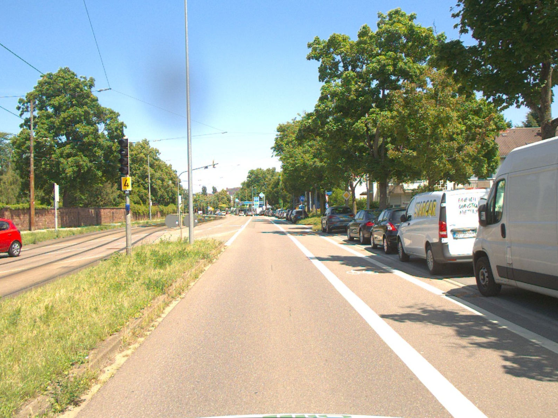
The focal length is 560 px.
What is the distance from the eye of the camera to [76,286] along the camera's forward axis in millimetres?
9959

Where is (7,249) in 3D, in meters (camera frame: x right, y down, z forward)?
(-10.26, 1.48, 21.26)

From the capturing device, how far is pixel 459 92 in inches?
627

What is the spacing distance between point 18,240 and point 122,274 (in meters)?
12.8

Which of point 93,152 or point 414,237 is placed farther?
point 93,152

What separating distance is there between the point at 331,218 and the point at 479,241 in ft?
82.9

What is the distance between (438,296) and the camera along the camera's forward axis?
9794 millimetres

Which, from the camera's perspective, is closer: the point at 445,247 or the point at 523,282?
the point at 523,282

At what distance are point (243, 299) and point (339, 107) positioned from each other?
26.5 metres

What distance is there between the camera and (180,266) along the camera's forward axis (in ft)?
40.6

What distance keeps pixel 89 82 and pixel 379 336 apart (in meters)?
59.4

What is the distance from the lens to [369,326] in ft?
23.8

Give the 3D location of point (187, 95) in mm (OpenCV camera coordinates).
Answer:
(-3320, -3927, 20361)

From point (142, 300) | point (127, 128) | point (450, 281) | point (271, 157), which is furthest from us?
point (271, 157)

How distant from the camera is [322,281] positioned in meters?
11.8

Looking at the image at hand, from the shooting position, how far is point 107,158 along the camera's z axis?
6434 centimetres

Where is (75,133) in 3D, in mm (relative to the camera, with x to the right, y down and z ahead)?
(-20770, -7379, 57491)

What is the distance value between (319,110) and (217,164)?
81.1 ft

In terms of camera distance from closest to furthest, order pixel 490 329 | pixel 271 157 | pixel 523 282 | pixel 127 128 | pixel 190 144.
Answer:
pixel 490 329
pixel 523 282
pixel 190 144
pixel 127 128
pixel 271 157

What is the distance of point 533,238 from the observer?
8.21 meters

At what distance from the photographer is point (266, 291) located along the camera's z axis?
10.3m

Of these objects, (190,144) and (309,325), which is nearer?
(309,325)

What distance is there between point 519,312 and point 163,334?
16.9 feet
